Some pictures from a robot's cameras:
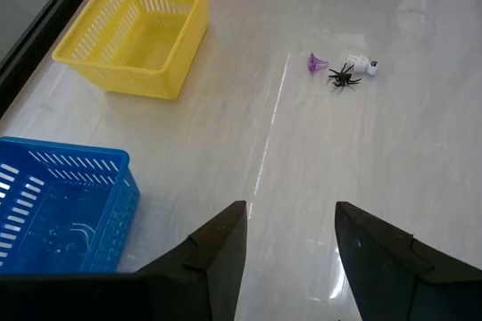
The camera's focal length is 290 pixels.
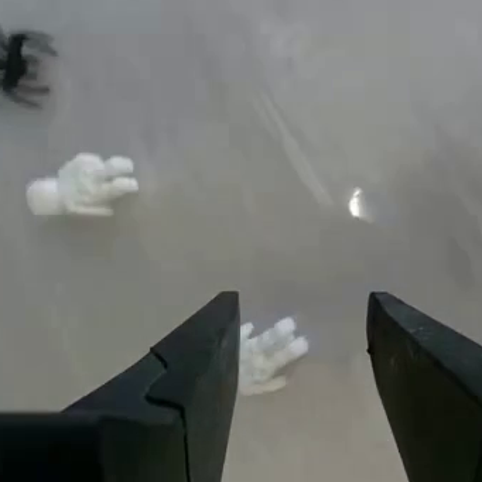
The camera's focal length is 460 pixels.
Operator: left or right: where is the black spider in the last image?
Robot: left
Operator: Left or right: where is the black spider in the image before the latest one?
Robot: right
